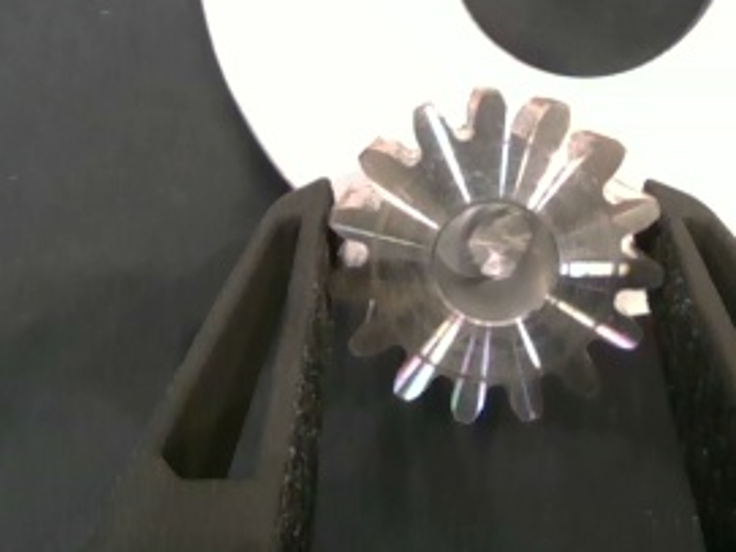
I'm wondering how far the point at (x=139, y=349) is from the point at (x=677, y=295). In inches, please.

Roughly 4.4 inches

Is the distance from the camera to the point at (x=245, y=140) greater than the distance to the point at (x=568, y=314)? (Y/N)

Y

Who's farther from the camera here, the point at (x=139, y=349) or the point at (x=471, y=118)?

The point at (x=139, y=349)

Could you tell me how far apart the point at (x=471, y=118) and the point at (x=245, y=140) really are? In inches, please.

Roughly 2.6 inches

